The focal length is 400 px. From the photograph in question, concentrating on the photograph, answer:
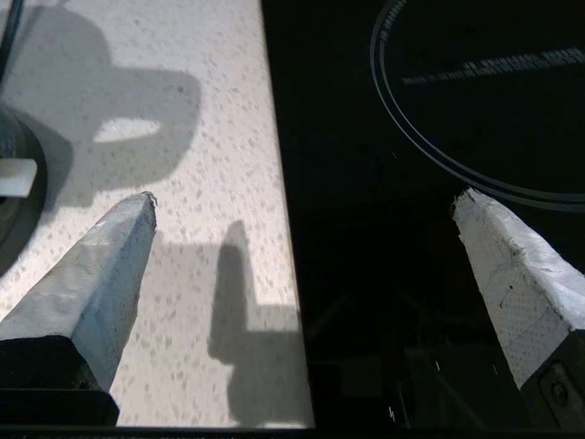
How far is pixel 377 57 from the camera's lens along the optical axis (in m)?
0.244

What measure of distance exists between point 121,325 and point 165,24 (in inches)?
9.36

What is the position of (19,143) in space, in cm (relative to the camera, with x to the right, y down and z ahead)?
(-14.3, -4.0, 19.9)

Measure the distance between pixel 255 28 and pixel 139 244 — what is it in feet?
0.662

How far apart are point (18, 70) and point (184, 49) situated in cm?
11.6

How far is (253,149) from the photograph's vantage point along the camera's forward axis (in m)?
0.226

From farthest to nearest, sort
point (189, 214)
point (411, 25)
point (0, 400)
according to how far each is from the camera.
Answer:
point (411, 25) → point (189, 214) → point (0, 400)

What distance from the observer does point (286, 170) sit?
0.215 meters

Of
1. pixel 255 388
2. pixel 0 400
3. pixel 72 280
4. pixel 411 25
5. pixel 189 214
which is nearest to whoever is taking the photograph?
pixel 0 400

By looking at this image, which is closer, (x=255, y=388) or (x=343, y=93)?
(x=255, y=388)

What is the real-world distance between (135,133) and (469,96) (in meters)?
0.197

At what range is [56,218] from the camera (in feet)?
0.695

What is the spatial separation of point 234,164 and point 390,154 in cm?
8.5

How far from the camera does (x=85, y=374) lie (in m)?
0.076

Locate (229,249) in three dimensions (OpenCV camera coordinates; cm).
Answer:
(-3.3, 1.5, 20.3)

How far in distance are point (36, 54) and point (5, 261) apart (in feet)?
0.511

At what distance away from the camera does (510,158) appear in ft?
0.706

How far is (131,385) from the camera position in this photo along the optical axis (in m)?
0.177

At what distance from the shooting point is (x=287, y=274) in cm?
19.7

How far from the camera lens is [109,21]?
0.272 metres

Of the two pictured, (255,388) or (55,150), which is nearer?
(255,388)

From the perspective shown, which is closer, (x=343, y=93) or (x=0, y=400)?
(x=0, y=400)

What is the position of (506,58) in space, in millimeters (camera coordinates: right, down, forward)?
(128, -96, 243)
